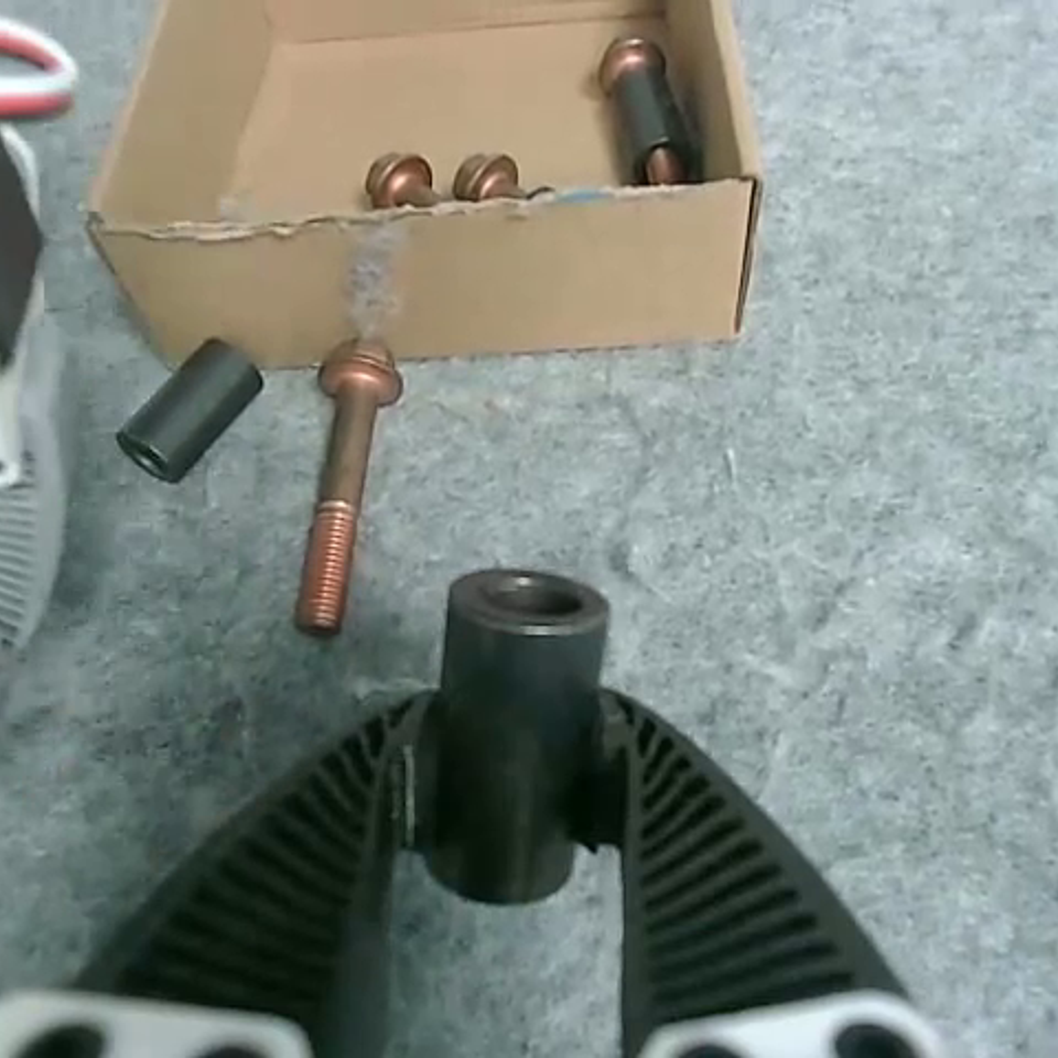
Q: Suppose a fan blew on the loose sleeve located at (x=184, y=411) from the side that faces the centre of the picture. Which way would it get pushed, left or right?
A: left
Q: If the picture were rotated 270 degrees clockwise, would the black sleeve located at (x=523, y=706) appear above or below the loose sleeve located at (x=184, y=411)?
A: above
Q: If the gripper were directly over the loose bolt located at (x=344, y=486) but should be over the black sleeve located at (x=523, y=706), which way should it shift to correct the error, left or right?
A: right
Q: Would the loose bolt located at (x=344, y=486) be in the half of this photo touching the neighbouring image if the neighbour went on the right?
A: no
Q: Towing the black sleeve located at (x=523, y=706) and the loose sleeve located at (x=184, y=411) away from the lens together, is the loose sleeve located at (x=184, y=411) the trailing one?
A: no
